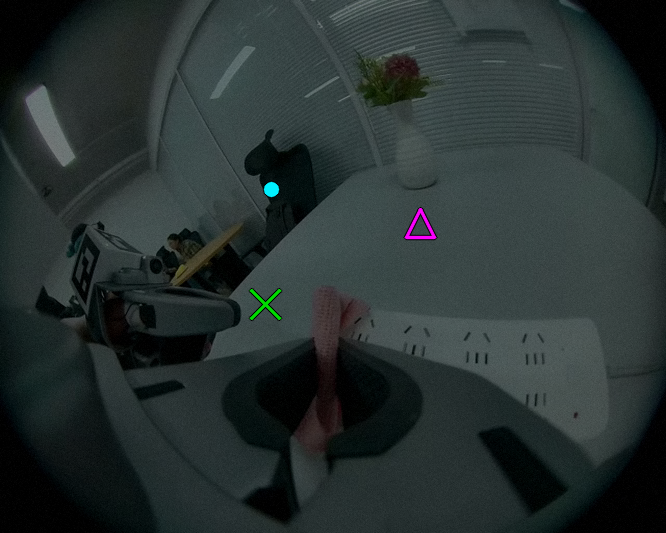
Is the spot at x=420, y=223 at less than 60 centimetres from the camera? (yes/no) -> Yes
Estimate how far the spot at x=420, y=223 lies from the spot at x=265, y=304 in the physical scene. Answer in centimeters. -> 30 centimetres
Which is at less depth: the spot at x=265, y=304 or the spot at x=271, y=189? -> The spot at x=265, y=304
